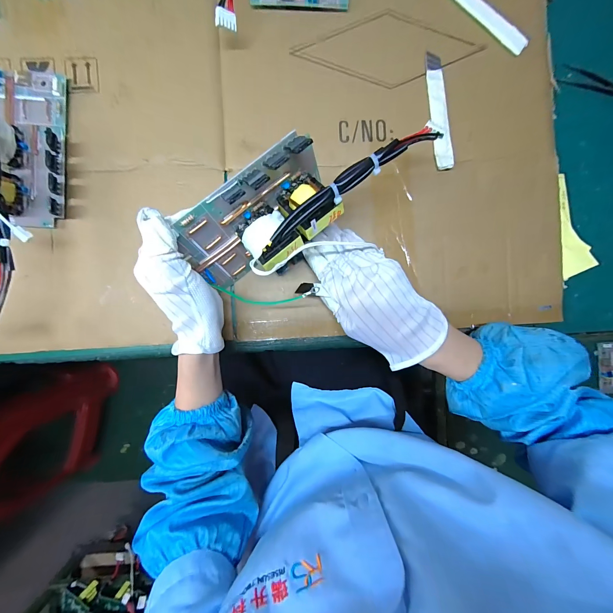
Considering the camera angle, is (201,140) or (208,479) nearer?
(208,479)

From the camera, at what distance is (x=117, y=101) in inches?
12.73

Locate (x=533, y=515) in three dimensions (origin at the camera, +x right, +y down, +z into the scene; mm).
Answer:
(147, 135, 185)

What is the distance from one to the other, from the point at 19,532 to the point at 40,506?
8.1 centimetres

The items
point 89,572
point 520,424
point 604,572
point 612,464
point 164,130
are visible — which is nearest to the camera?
point 604,572

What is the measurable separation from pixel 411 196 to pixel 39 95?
42.7 cm

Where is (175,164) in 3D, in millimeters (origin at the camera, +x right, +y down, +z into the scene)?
(-148, -160, 324)

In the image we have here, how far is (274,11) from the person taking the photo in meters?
0.330

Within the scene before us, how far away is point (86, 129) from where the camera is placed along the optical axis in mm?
322

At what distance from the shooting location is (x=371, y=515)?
22.0cm

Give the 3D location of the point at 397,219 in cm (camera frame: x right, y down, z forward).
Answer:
(10.9, -10.5, 34.6)

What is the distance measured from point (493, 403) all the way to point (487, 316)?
0.112 m

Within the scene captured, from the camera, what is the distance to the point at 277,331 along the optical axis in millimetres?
335

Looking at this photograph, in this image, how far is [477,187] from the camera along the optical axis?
354 millimetres

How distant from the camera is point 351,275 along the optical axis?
0.295 m

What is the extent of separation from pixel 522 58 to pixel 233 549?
2.112ft

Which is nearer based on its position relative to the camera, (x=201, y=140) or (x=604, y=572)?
(x=604, y=572)

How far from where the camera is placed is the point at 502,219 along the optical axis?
353 millimetres

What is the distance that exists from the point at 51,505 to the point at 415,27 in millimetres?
1738

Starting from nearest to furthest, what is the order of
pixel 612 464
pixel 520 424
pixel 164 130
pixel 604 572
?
pixel 604 572 < pixel 612 464 < pixel 520 424 < pixel 164 130

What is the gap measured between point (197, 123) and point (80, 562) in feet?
4.319

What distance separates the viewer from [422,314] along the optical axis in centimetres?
28.9

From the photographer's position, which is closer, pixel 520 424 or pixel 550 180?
pixel 520 424
